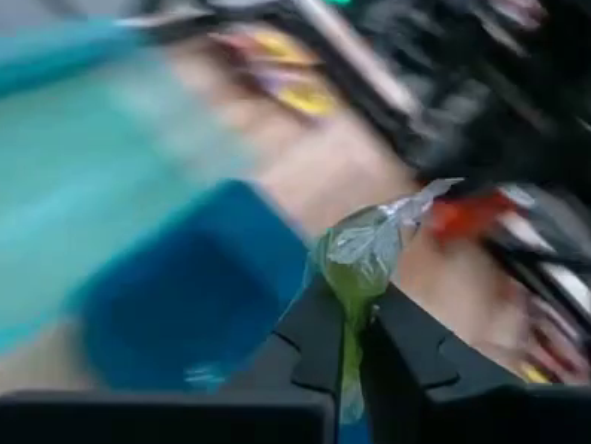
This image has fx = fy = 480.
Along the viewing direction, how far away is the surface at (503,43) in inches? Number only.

11.1

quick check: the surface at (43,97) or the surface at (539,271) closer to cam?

surface at (43,97)

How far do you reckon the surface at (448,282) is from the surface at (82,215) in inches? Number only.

17.6

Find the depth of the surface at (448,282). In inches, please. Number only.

24.6

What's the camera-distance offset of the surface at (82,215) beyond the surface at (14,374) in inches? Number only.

3.2

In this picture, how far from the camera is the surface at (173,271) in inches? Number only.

15.9

